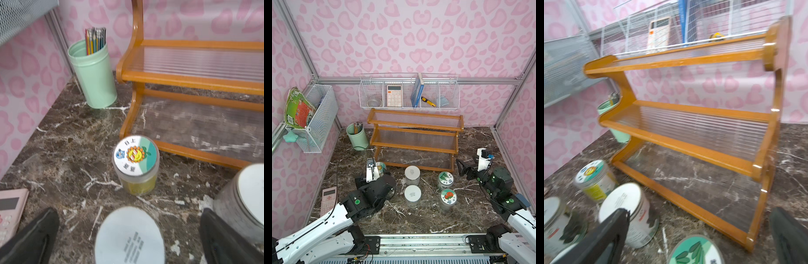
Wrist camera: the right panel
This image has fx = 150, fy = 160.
What's the vertical misalignment between the gripper heading and the green-leaf jar at [695, 251], seen in the wrist cam (centimetres)?
Down: 15.2 cm
After a 12 cm push forward along its pointing axis, is the end effector still shy of the green-leaf jar at [695, 251]? Reply YES or NO.
NO
